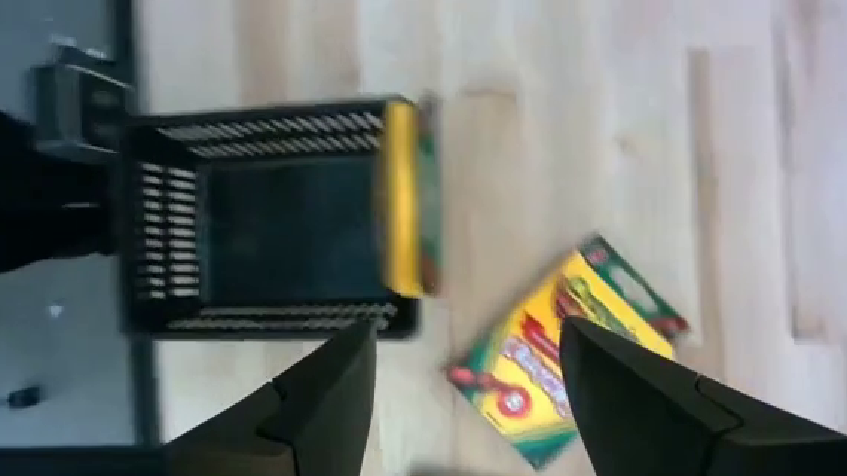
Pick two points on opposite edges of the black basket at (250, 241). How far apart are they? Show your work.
Actual size ≈ 11.3 cm
Opposite edges: (259, 109), (272, 338)
Size in the image = √((272 − 259)² + (338 − 109)²) = 229 px
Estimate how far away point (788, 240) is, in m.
0.248
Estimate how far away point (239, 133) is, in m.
0.256
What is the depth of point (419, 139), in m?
0.189
